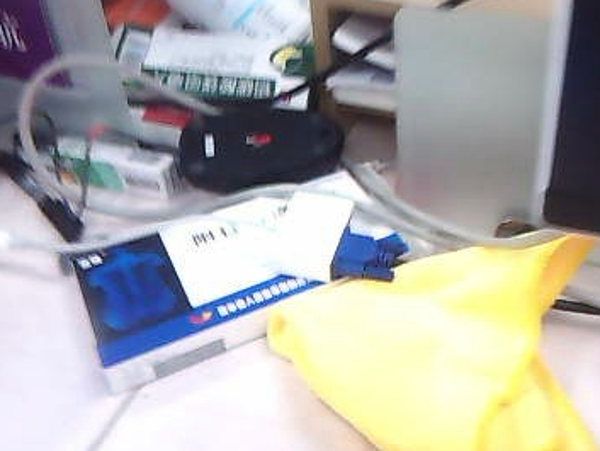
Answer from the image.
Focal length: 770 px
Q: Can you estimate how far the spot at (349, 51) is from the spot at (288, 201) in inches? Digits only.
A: 4
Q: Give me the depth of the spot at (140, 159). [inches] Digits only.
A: 22
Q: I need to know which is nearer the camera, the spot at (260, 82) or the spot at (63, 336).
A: spot at (63, 336)
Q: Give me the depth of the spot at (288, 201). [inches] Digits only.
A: 20
